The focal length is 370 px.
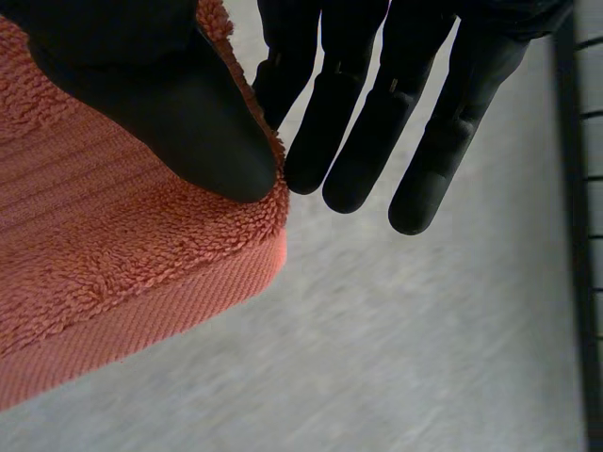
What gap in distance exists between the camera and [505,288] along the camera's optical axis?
3.309 ft

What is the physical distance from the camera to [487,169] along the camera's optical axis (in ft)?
3.021

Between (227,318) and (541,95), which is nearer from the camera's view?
(227,318)

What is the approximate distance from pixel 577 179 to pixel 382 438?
88.5 centimetres

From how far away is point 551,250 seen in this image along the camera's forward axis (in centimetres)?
112.5

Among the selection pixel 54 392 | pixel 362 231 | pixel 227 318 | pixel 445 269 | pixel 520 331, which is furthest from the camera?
pixel 520 331

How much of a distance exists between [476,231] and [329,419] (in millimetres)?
565

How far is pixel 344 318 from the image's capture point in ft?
2.404

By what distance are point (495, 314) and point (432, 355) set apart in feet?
0.815

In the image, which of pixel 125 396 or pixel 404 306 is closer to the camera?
pixel 125 396

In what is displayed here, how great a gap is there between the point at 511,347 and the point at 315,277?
2.365 feet

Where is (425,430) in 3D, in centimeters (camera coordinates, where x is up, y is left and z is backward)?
(-50.3, -30.7, -88.9)

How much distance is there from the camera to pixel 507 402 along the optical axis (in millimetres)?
1060

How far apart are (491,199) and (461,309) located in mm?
290

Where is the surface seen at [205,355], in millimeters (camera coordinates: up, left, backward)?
(-211, 147, -589)

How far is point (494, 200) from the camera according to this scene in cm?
94.7

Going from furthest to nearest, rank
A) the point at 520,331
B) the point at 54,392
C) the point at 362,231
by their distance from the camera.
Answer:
the point at 520,331
the point at 362,231
the point at 54,392

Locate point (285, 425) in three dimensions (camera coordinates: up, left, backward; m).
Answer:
(-0.373, 0.023, -0.680)

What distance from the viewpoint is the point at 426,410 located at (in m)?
0.886

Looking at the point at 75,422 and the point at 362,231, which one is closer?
the point at 75,422

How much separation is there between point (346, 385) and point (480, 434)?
21.28 inches

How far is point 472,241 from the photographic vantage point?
36.20 inches

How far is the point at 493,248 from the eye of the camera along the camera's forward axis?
0.966 meters
